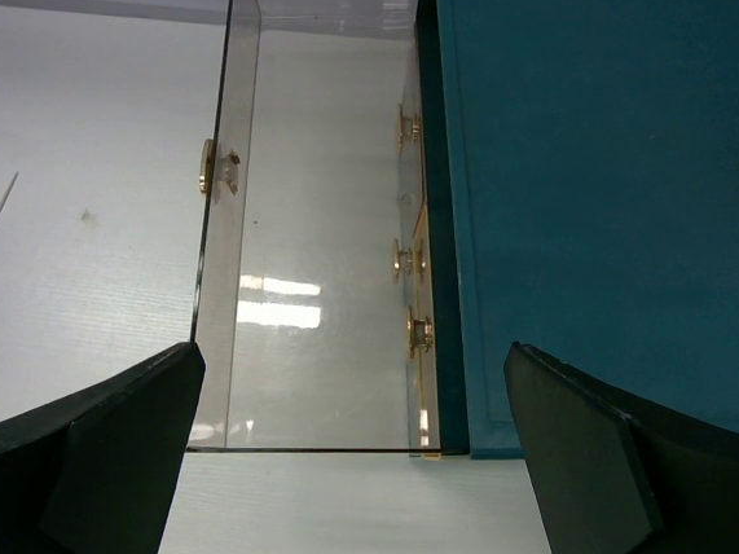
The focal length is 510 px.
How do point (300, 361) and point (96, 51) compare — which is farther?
point (96, 51)

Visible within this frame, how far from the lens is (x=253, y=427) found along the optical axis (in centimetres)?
43.8

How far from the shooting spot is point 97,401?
9.5 centimetres

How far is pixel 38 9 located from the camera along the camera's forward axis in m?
0.580

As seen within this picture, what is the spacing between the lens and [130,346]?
0.455 m

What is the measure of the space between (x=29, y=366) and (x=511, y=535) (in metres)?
0.446

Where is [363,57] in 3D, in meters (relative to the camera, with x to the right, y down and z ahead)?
(-0.007, -0.248, 0.577)

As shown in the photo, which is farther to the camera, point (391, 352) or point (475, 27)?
point (391, 352)

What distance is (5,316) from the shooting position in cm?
45.8

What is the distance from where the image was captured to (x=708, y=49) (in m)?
0.304

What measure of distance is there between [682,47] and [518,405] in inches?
10.88

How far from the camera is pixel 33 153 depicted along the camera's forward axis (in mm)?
517

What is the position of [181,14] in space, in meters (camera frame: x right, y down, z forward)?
(-0.220, -0.307, 0.588)

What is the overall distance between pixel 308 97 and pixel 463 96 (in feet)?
1.028

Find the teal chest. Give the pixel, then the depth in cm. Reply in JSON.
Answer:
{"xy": [588, 168], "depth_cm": 27.0}

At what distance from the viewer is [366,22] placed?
594 mm

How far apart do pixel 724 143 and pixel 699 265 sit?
0.078 m
